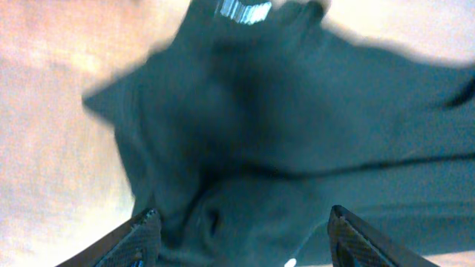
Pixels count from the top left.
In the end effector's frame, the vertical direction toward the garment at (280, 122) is down.
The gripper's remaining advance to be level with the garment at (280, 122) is 17.3 cm.
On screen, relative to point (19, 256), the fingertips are higher.
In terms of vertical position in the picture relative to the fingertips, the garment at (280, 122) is further up.
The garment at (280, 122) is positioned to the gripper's right.
